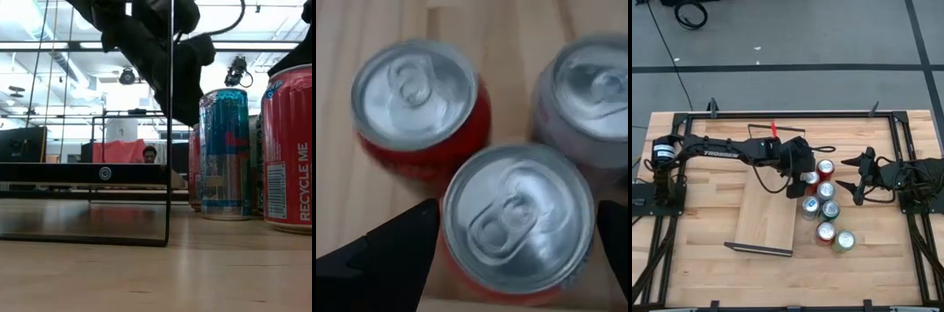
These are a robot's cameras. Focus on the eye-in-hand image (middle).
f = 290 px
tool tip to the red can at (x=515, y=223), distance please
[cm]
Around 0.6 centimeters.
